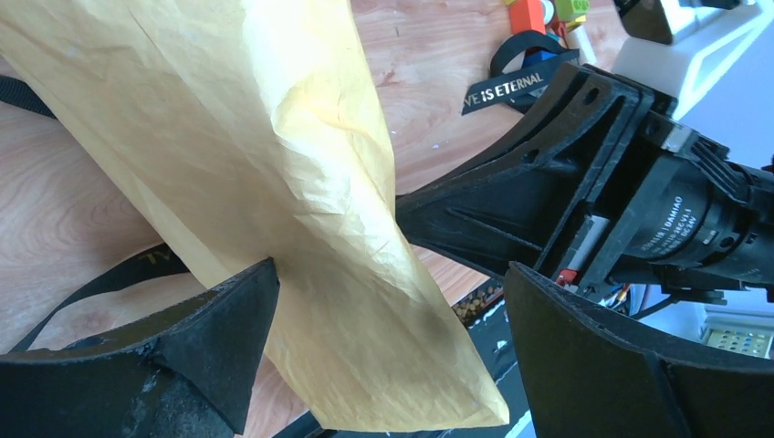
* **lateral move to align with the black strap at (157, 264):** 5.1 inches left
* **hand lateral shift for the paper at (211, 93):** 2.3 inches left
